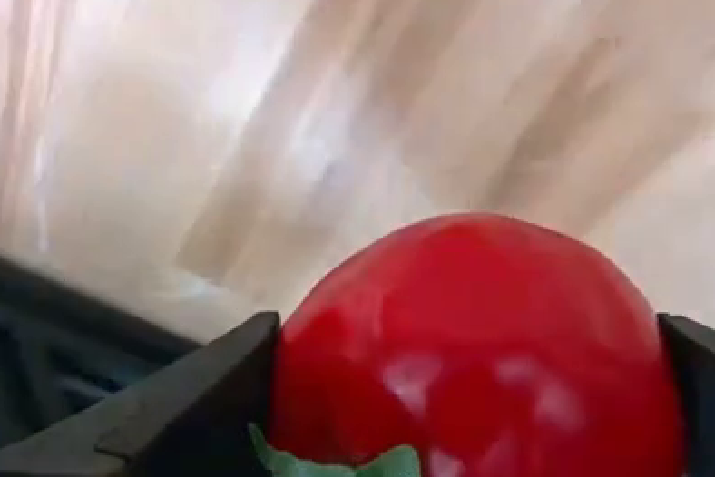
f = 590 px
### What is the Euclidean distance from the gripper fingertips to the red tomato at (x=478, y=379)? Answer in a sentence.
The distance separating the red tomato at (x=478, y=379) from the fingertips is 1.3 inches.

